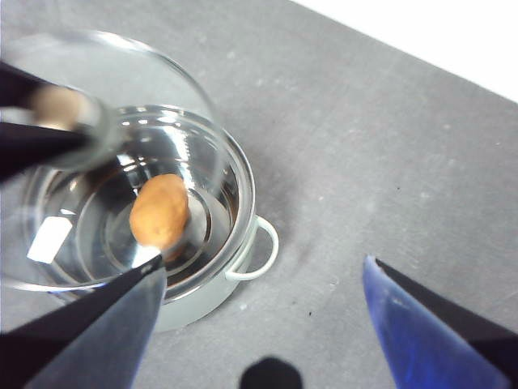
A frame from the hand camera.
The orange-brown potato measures 64mm across.
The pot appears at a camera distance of 392mm.
